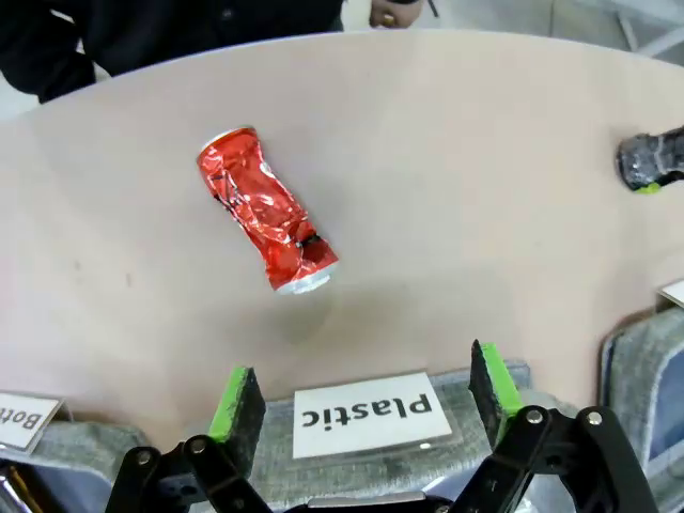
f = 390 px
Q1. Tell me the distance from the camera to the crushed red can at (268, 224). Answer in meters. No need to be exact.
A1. 0.26 m

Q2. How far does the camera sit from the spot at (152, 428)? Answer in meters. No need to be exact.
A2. 0.30 m

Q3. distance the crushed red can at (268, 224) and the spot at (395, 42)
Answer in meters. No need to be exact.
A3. 0.20 m

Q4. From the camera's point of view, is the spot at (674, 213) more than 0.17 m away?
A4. yes

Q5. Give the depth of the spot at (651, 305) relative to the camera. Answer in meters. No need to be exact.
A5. 0.32 m

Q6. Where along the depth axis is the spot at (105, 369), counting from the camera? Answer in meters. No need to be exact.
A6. 0.29 m

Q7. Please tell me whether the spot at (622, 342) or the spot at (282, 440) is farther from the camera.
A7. the spot at (622, 342)

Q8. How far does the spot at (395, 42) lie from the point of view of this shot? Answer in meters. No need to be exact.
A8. 0.31 m

